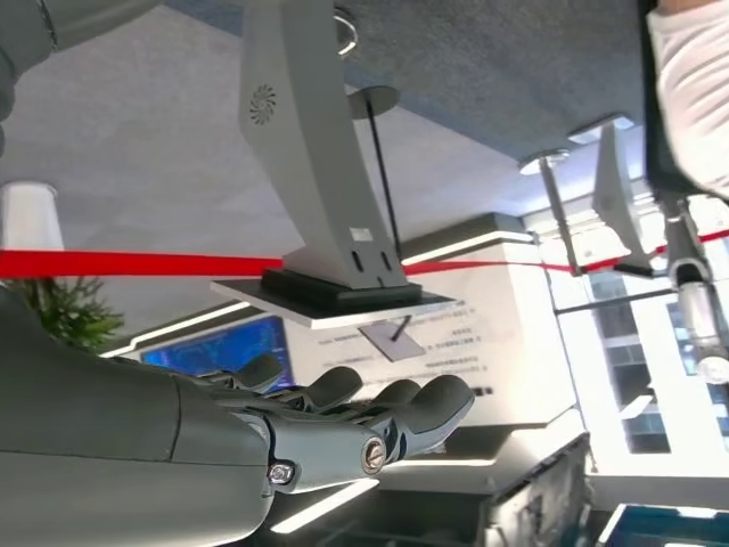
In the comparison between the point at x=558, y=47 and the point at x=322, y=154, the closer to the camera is the point at x=322, y=154.
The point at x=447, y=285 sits 5.64 meters from the camera.
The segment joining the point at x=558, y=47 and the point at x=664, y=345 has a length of 4.27 meters.
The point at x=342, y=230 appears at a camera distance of 1.01 meters.
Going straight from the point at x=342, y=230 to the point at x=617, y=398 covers 5.54 meters.
